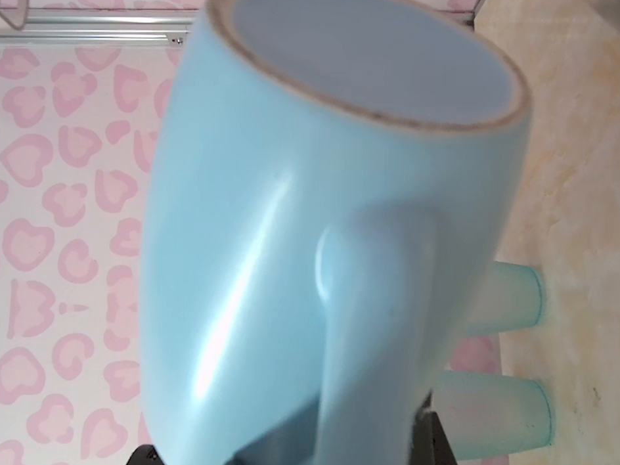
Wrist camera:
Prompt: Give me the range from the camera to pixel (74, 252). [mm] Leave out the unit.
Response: 614

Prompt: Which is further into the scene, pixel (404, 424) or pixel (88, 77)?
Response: pixel (88, 77)

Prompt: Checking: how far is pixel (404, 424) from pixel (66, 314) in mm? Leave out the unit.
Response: 646

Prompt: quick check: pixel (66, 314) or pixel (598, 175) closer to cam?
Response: pixel (598, 175)

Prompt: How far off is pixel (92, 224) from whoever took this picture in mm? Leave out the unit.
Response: 620

